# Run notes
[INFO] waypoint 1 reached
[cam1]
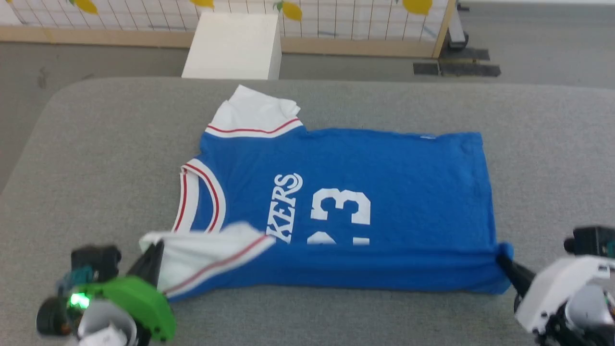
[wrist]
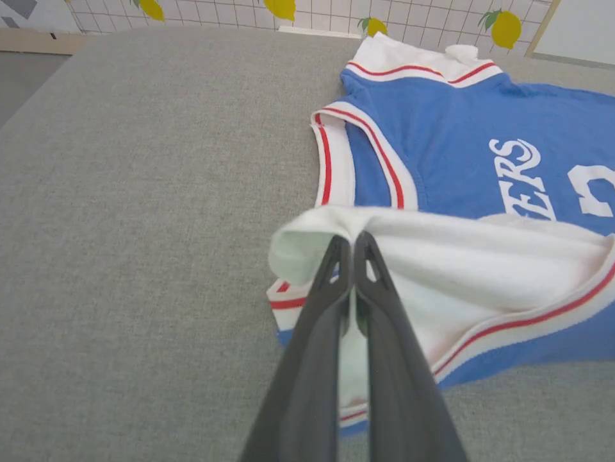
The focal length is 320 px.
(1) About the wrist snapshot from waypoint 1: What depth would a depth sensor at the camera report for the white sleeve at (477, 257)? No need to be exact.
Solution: Around 5 inches.
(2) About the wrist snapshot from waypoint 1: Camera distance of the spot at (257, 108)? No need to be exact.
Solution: That's 11 inches.
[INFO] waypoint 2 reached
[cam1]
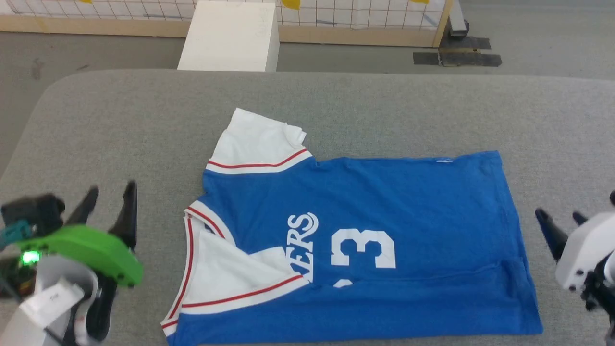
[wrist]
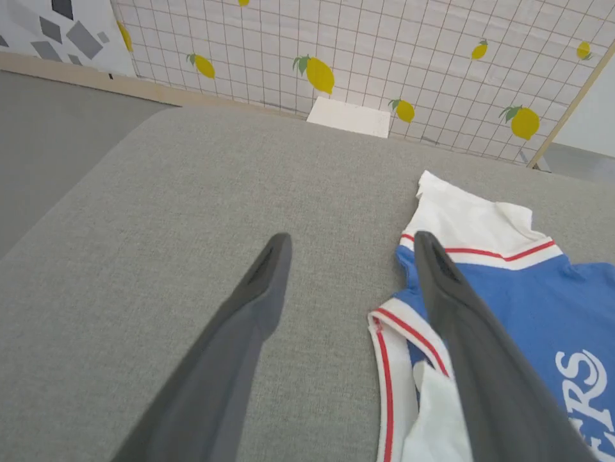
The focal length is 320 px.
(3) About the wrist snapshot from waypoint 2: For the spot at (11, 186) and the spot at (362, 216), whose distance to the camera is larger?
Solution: The spot at (11, 186) is the farther one.
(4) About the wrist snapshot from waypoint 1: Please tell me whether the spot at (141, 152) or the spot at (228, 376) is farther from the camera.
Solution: The spot at (141, 152), I'd say.
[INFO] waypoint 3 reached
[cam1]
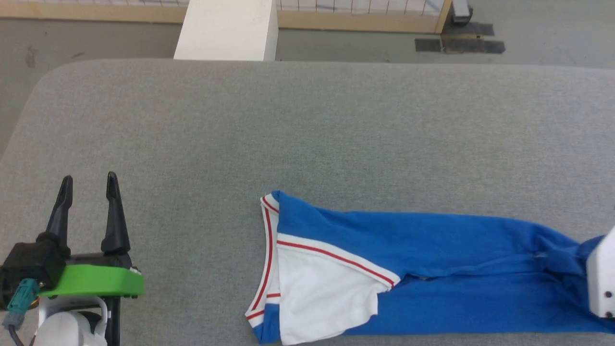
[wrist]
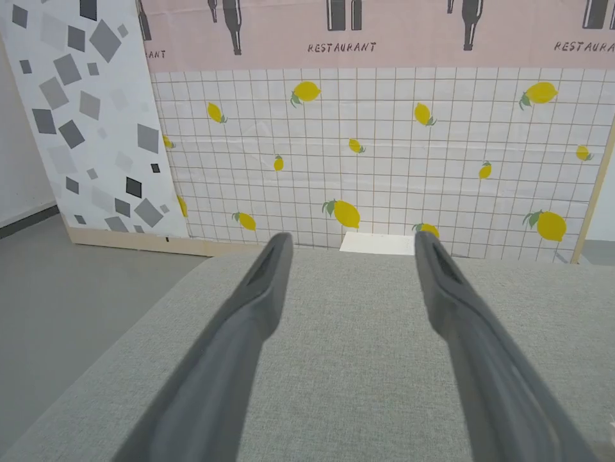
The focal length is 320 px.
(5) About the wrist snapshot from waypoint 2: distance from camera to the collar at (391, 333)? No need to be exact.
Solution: That's 9 inches.
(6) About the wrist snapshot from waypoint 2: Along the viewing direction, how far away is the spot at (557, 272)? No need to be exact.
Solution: The spot at (557, 272) sits about 11 inches away.
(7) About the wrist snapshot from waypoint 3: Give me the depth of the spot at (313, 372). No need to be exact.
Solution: The depth is 11 inches.
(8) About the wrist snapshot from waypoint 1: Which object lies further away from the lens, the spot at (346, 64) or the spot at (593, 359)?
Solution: I think the spot at (346, 64).
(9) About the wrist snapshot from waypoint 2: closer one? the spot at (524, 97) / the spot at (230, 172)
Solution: Should be the spot at (230, 172).
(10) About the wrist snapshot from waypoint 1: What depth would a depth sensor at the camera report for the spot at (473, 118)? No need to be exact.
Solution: 10 inches, roughly.
